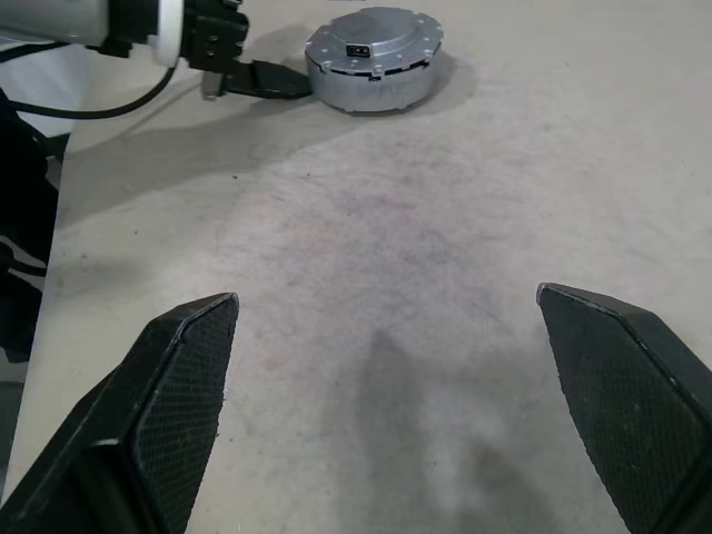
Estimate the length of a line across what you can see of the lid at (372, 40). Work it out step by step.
True size ≈ 9.0 cm
Opposite edges: (311, 36), (440, 45)
Size in the image = √((440 - 311)² + (45 - 36)²) = 129 px
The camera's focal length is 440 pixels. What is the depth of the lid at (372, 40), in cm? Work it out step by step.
Depth = focal length · true size / size in the image = 440 · 9.0 / 129 = 30.7 cm
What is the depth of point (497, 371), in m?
0.178
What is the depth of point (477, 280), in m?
0.208
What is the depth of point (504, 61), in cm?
33.6
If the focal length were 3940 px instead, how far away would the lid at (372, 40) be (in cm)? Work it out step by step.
Depth = focal length · true size / size in the image = 3940 · 9.0 / 129 = 274.9 cm
